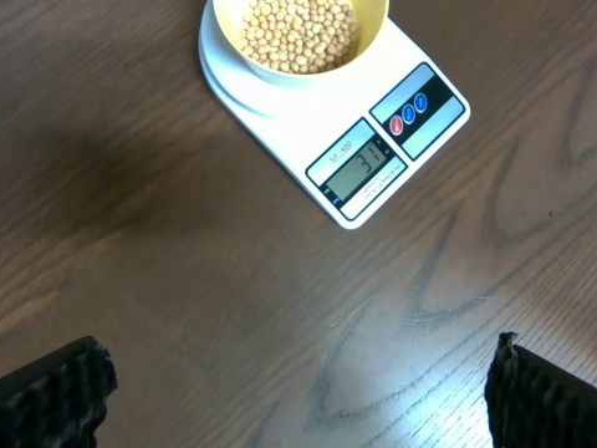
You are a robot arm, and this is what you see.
Question: How far is pixel (x=539, y=136) from where the picture was taken?
Answer: 14.0 inches

Question: How far is pixel (x=307, y=336) from where the picture was taken?
Answer: 12.8 inches

Question: How far is pixel (x=399, y=64) from where the picture was taken?
Answer: 13.2 inches

